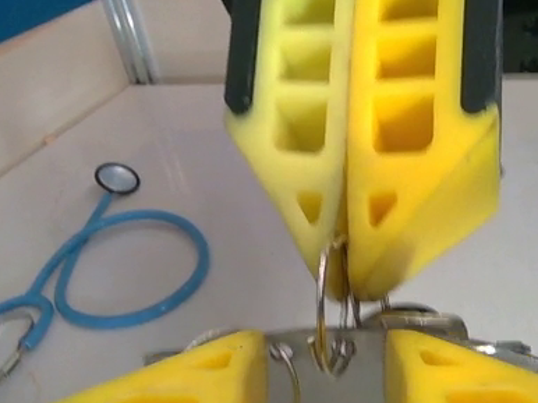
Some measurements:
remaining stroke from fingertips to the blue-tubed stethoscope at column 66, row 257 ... 12.6 in
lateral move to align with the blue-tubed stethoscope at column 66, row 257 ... left 8.7 in
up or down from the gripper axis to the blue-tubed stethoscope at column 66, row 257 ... down
